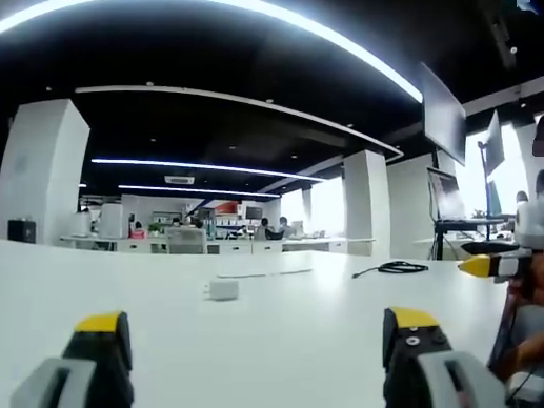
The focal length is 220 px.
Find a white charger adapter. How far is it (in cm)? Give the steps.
Pixel: (220, 288)
Edge pixels: (209, 290), (238, 290)
Size in pixels = 238 - 209 = 29 px
True size ≈ 5.1 cm
Depth = focal length * true size / size in pixels = 220 * 5.1 / 29 = 38.7 cm
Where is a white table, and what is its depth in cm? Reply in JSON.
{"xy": [279, 349], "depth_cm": 19.9}
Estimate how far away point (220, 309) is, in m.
0.329
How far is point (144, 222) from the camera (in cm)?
529.7
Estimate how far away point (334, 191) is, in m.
5.886
